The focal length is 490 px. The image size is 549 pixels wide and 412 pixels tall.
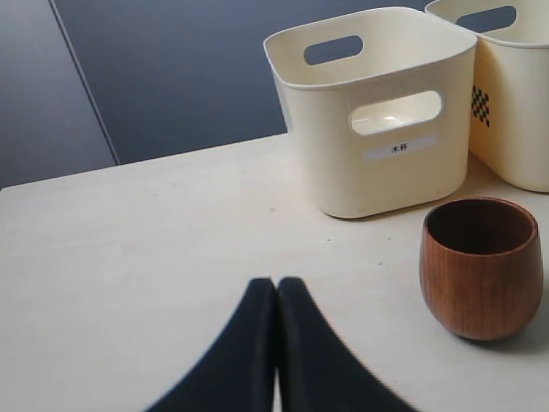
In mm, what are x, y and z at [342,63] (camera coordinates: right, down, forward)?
(92, -193, 656)

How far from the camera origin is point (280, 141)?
27.99 inches

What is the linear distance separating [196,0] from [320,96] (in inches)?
25.31

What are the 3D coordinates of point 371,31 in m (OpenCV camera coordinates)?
(0.130, -0.234, 0.650)

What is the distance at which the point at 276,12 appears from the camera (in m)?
0.969

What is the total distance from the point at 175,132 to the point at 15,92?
1.083 ft

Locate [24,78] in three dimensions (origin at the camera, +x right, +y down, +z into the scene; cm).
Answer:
(-51.0, -26.1, 99.2)

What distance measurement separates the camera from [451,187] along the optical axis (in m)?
0.512

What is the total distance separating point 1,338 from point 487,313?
41.3cm

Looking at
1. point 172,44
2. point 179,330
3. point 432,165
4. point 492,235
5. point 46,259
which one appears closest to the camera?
point 492,235

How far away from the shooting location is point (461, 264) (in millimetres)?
313

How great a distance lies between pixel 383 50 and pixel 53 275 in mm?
491

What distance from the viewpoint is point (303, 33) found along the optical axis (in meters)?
0.625

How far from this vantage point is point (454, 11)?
61.3 centimetres

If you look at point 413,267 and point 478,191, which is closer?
point 413,267

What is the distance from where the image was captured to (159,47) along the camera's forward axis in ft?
3.272

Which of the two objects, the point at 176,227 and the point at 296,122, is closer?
the point at 296,122

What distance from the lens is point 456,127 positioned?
47.6 cm

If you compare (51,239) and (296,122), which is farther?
(51,239)

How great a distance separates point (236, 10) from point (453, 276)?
31.76 inches

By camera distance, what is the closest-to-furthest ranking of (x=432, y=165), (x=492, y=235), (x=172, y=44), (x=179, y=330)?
(x=492, y=235)
(x=179, y=330)
(x=432, y=165)
(x=172, y=44)

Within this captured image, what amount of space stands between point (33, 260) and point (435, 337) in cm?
44.0

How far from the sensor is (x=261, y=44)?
100.3 cm
